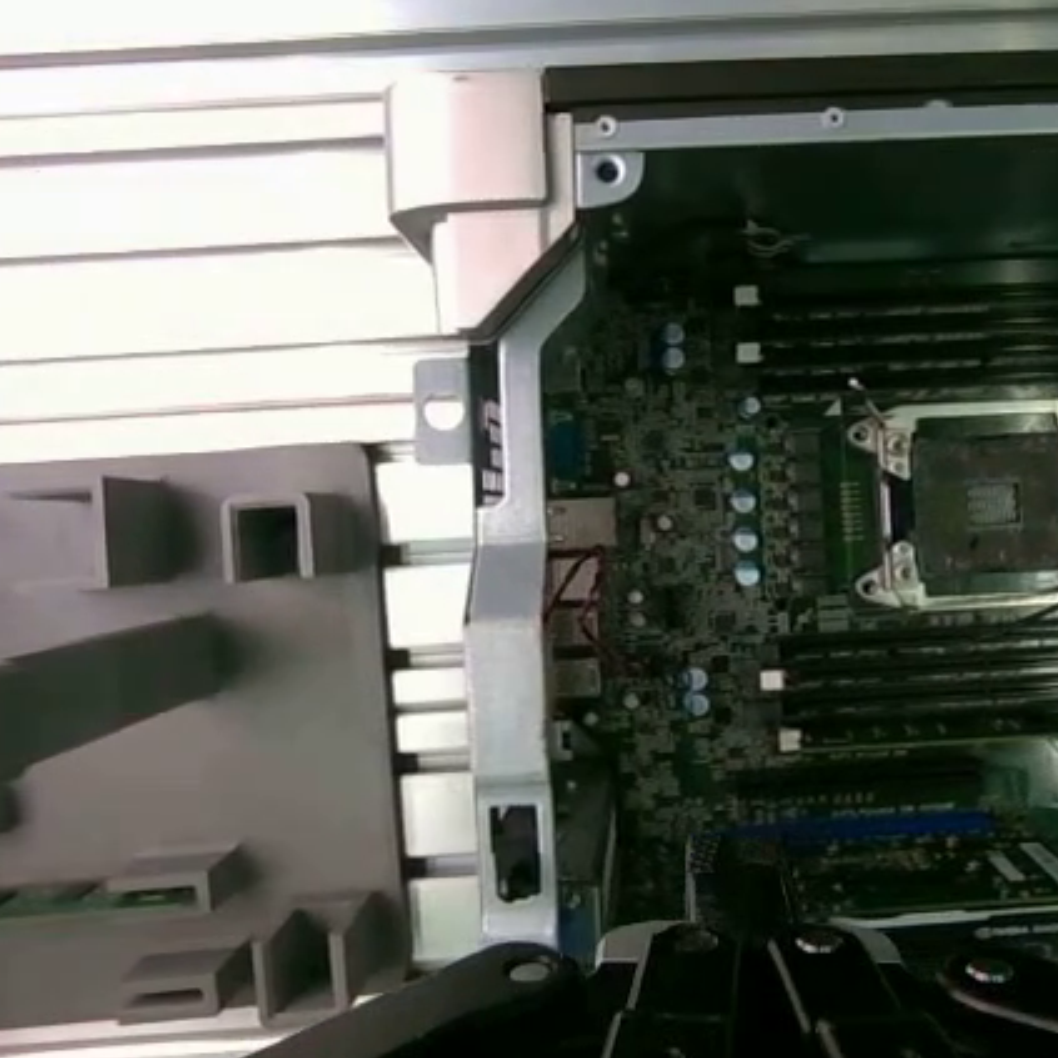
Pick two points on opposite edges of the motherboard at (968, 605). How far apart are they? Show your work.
Real span ≈ 22.7 cm
Endpoints: (962, 932), (975, 264)
Apparent span = sqrt((975 - 962)^2 + (932 - 264)^2) = 668 px
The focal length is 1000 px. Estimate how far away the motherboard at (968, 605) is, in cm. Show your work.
Depth = focal length * real span / apparent span = 1000 * 22.7 / 668 = 34.0 cm
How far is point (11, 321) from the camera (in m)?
0.378
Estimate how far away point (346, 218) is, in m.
0.381
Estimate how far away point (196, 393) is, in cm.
37.9
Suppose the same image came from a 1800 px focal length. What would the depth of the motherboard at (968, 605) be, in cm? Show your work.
Depth = focal length * real span / apparent span = 1800 * 22.7 / 668 = 61.2 cm
